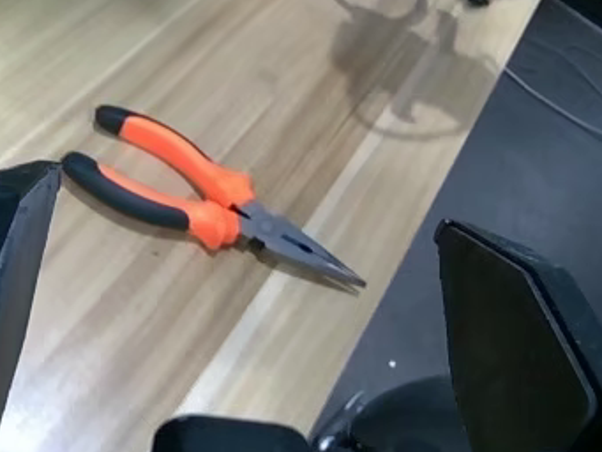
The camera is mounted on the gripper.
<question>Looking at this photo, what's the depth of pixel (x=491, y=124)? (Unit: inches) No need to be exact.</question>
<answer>Pixel (x=491, y=124) appears at a camera distance of 61 inches.</answer>
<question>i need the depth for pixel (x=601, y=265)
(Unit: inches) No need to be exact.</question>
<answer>Pixel (x=601, y=265) sits 56 inches from the camera.</answer>
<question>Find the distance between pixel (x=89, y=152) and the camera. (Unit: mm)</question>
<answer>Along the camera's viewing axis, pixel (x=89, y=152) is 355 millimeters out.</answer>
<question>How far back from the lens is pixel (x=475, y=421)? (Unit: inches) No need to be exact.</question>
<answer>The estimated depth of pixel (x=475, y=421) from the camera is 5 inches.</answer>
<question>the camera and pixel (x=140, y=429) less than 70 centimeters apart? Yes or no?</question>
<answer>yes</answer>
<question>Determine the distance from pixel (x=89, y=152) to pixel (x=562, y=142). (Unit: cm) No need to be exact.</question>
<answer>Going straight from pixel (x=89, y=152) to pixel (x=562, y=142) covers 142 centimeters.</answer>
